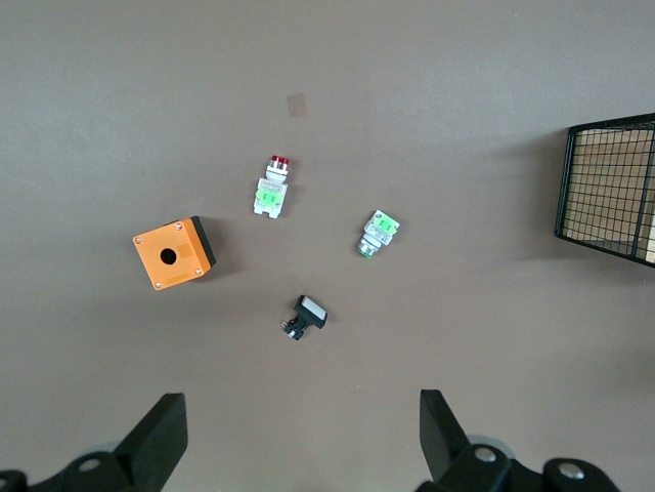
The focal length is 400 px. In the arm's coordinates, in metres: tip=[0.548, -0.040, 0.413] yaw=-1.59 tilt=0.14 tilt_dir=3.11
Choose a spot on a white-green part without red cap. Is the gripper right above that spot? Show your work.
White-green part without red cap: at (381, 230)
Where the gripper would land: (323, 228)
Error right in the picture ~ 0.080 m
Error up in the picture ~ 0.001 m
Picture right, in the arm's axes = (cos(yaw), sin(yaw)) = (cos(-1.59), sin(-1.59)) = (-0.019, -1.000)
Picture up, in the arm's axes = (-sin(yaw), cos(yaw)) = (1.000, -0.019)
Move = error right * picture right + error up * picture up = 0.080 * (-0.019, -1.000) + 0.001 * (1.000, -0.019) = (-0.001, -0.080) m
Goal = tip + move = (0.548, -0.040) + (-0.001, -0.080) = (0.547, -0.120) m
Length of the move = sqrt((-0.001)**2 + (-0.080)**2) = 0.080 m
Lined up (within 0.02 m)? 0.080 >= 0.02, so no
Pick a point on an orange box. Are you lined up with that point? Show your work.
Orange box: at (176, 253)
Where the gripper would land: (323, 228)
Error right in the picture ~ -0.192 m
Error up in the picture ~ -0.019 m
Picture right, in the arm's axes = (cos(yaw), sin(yaw)) = (cos(-1.59), sin(-1.59)) = (-0.019, -1.000)
Picture up, in the arm's axes = (-sin(yaw), cos(yaw)) = (1.000, -0.019)
Move = error right * picture right + error up * picture up = -0.192 * (-0.019, -1.000) + (-0.019) * (1.000, -0.019) = (-0.015, 0.192) m
Goal = tip + move = (0.548, -0.040) + (-0.015, 0.192) = (0.533, 0.152) m
Length of the move = sqrt((-0.015)**2 + 0.192**2) = 0.193 m
Lined up (within 0.02 m)? 0.193 >= 0.02, so no
